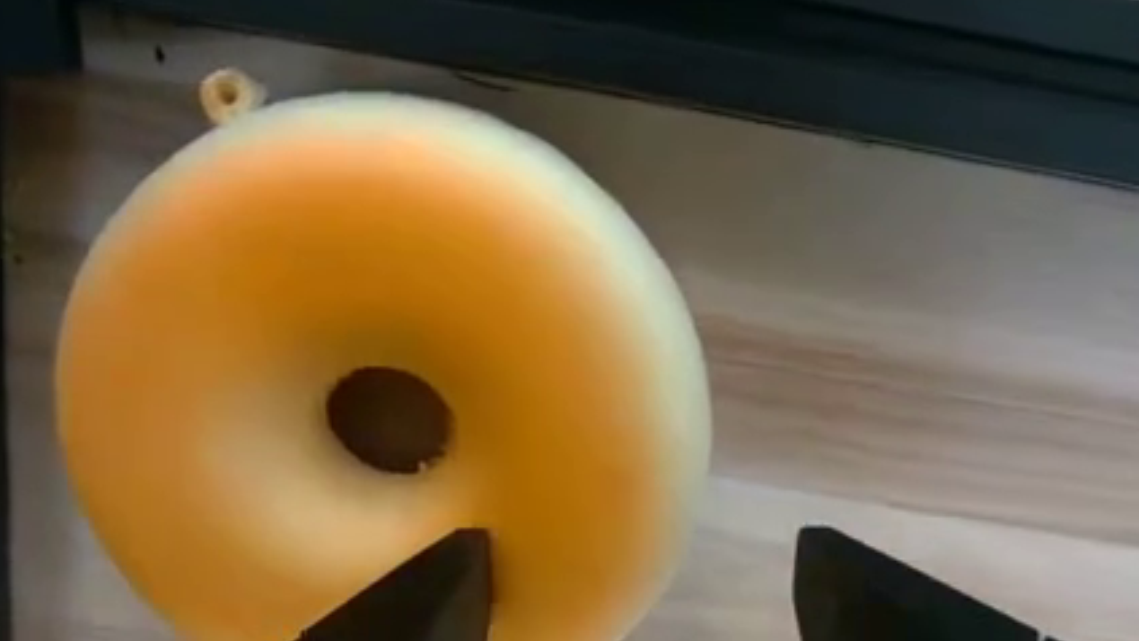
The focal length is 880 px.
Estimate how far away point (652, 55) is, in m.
0.099
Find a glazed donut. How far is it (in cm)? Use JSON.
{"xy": [381, 362], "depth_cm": 10.2}
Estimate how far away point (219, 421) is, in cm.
10.2
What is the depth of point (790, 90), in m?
0.100
